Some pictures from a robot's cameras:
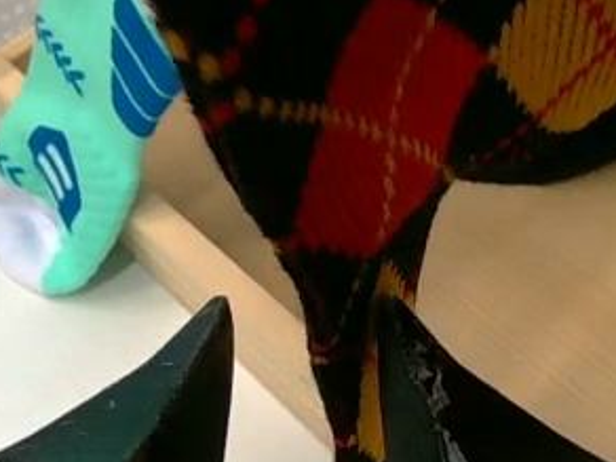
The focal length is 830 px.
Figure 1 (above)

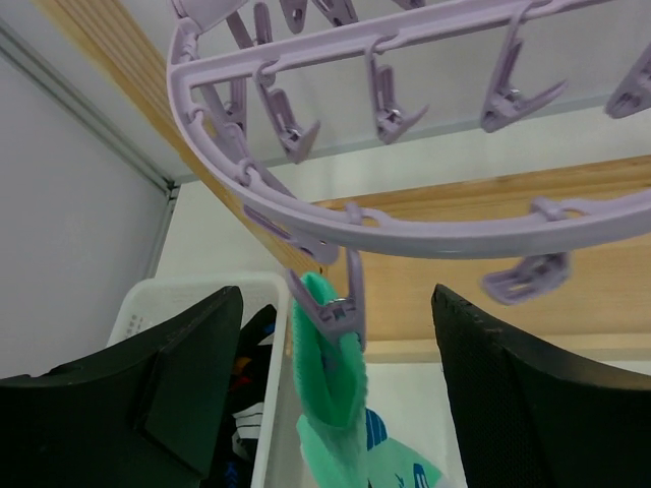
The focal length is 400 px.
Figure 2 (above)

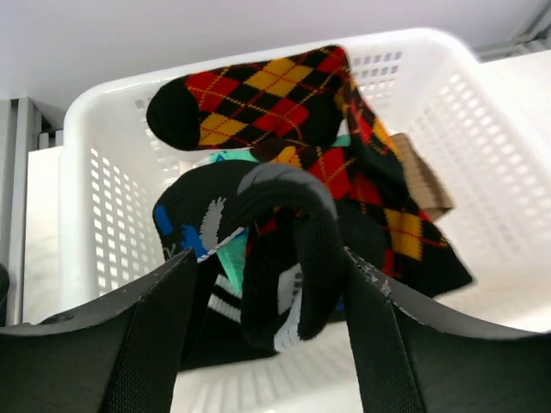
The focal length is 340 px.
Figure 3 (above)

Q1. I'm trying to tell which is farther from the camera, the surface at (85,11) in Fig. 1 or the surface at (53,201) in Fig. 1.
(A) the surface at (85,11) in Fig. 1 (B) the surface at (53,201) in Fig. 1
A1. B

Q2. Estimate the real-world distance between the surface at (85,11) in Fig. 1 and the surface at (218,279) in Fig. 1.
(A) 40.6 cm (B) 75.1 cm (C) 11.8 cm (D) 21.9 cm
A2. C

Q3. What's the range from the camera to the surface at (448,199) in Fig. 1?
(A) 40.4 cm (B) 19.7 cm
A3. A

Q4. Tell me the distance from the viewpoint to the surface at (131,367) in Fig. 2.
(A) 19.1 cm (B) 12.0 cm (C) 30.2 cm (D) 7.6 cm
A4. D

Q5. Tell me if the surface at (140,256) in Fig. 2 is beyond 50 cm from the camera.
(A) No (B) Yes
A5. B

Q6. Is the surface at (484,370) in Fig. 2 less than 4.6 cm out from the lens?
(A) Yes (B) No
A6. B

